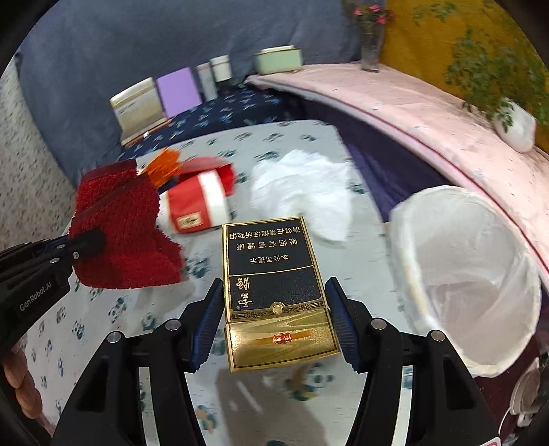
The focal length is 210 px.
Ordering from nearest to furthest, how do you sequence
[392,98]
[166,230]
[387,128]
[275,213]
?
[275,213] < [166,230] < [387,128] < [392,98]

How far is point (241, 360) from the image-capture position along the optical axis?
87mm

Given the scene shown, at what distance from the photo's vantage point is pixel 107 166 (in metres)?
0.120

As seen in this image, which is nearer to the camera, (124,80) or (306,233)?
(306,233)

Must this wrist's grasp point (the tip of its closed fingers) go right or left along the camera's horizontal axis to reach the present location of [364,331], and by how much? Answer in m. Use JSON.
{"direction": "right", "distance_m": 0.033}

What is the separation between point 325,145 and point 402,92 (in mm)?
446

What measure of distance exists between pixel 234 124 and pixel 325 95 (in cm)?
32.5

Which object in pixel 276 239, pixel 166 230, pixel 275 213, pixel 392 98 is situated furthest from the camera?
pixel 392 98

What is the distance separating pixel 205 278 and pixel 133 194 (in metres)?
0.110

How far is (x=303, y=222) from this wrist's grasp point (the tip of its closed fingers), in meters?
0.047

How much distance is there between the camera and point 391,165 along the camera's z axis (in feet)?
1.723

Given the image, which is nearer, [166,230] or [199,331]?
[199,331]

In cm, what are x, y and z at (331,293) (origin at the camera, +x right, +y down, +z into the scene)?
(2.9, 3.2, 10.5)

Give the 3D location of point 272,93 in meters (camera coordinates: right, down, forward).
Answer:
(-0.012, -0.546, 0.720)

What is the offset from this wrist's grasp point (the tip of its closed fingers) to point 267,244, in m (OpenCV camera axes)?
(-0.006, -0.028, 0.001)

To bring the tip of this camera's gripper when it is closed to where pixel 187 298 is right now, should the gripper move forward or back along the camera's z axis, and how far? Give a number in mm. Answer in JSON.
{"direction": "forward", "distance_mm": 65}

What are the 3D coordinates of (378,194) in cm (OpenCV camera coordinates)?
(34.4, -12.2, 64.7)

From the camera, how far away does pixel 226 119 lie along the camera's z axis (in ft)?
2.012

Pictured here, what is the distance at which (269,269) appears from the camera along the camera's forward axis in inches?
4.68

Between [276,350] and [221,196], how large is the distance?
18.5 centimetres

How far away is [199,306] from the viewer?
88mm

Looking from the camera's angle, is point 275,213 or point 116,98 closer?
point 275,213

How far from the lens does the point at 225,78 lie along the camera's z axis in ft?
2.527

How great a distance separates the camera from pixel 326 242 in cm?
21.1

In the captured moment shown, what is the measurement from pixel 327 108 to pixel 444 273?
620mm

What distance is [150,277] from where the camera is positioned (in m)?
0.150

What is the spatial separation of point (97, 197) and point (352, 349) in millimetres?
183
